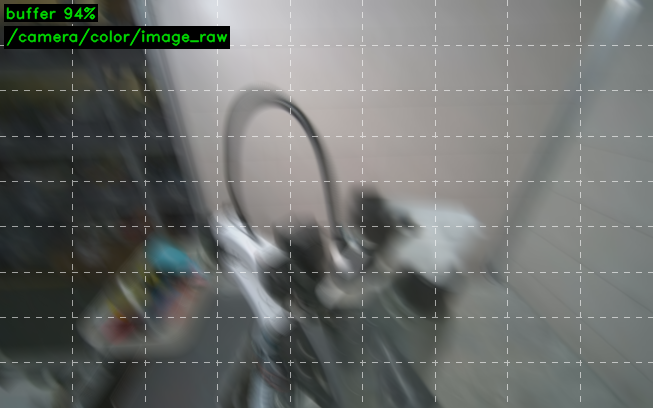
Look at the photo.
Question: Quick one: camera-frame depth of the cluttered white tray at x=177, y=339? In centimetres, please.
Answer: 61.4 cm

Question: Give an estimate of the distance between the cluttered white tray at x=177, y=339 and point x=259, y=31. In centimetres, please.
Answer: 74.5 cm

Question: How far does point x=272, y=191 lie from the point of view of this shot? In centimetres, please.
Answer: 70.2 cm

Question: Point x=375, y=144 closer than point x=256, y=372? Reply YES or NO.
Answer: NO

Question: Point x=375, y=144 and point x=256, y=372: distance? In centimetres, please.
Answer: 64.4 cm

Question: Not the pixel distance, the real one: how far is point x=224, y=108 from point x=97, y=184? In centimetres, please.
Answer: 194.8 cm

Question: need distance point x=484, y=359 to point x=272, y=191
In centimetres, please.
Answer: 71.7 cm

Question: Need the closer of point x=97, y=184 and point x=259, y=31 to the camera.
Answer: Point x=259, y=31

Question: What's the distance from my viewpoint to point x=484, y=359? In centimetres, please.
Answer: 59.2 cm

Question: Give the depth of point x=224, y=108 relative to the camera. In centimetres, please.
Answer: 58.7 cm

